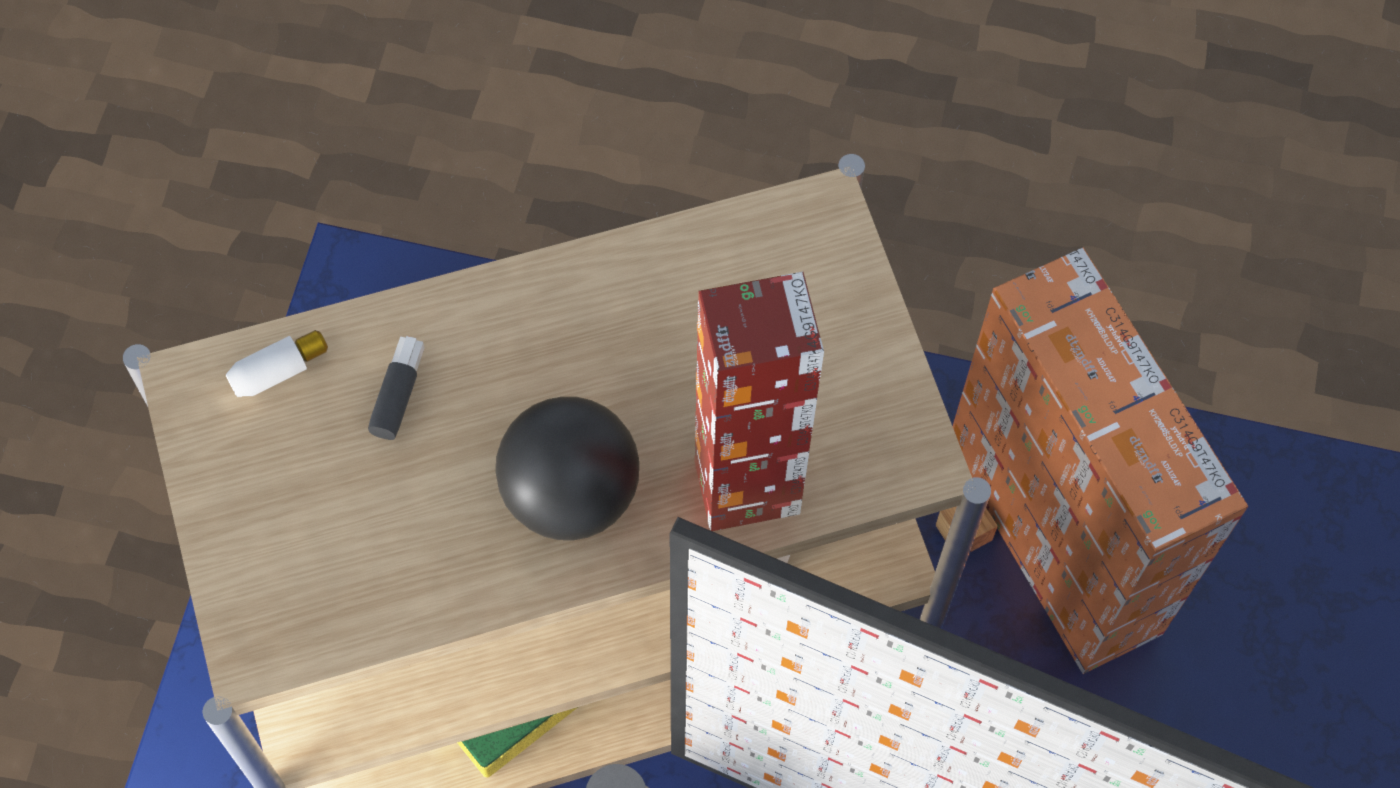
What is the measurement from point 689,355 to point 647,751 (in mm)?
324

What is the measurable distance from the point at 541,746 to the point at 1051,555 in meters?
0.323

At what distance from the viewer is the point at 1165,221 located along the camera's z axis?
2480 millimetres

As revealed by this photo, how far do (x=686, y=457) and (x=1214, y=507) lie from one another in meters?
0.291

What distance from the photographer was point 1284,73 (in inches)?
100.82

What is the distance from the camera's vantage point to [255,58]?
8.379 feet

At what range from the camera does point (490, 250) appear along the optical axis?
245.7 cm

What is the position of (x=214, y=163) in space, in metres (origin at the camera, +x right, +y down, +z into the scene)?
(-0.549, -0.261, 2.497)

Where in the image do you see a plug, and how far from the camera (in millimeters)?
(275, 363), 1061 millimeters

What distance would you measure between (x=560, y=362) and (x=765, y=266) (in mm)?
114

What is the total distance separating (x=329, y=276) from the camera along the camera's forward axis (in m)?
1.451

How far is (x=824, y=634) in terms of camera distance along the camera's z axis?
0.937m

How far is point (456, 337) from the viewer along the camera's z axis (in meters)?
1.086

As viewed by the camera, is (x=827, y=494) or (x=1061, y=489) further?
(x=1061, y=489)

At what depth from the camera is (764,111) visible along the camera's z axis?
2.533 m

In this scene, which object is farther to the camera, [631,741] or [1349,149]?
[1349,149]

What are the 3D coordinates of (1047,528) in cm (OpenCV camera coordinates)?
(20.3, 7.9, 129.2)

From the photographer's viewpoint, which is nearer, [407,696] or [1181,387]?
[407,696]
